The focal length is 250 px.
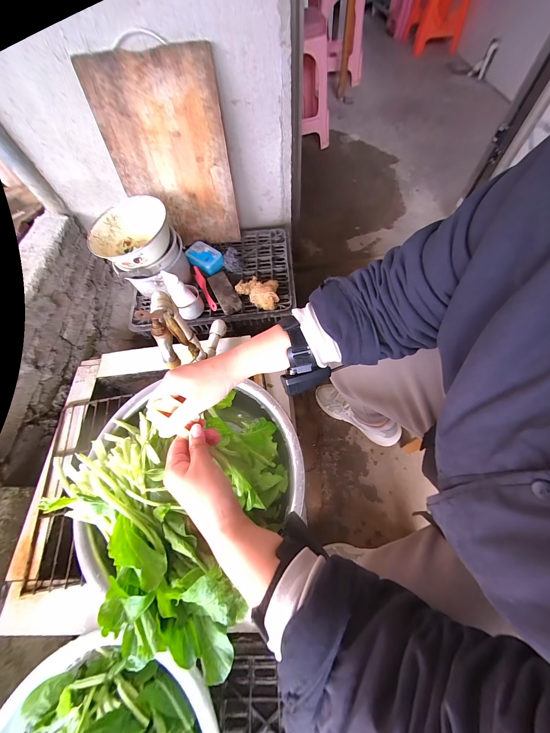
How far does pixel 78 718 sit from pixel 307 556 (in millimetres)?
394

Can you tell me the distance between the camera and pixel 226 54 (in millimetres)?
570

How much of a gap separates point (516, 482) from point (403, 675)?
0.154m

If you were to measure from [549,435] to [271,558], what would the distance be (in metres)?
0.236

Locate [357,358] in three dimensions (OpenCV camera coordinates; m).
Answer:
(0.107, -0.010, 0.328)

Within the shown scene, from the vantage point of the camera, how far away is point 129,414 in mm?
491

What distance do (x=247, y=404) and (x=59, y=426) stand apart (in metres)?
0.496

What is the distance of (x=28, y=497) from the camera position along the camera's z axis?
22.51 inches

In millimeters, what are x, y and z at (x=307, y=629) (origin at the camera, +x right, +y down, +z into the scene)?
(25, 198, 190)

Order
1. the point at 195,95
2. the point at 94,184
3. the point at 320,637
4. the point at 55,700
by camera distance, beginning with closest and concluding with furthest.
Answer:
the point at 320,637
the point at 55,700
the point at 195,95
the point at 94,184

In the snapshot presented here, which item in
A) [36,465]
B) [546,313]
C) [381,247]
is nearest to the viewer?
[546,313]

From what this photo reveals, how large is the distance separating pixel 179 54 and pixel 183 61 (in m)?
0.011

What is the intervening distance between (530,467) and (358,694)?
190 millimetres

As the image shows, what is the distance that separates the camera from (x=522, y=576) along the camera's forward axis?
0.139m

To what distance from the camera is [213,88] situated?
1.915 ft

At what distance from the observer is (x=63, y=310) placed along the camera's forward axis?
2.539 feet

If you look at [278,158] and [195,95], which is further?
[278,158]

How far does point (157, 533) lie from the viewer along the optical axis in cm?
36.9

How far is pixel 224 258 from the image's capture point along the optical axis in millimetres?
756

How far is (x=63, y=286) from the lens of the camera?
78.0 cm

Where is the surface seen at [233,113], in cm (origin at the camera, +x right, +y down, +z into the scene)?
(-11.1, -67.8, 67.8)

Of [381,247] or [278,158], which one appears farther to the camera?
[381,247]
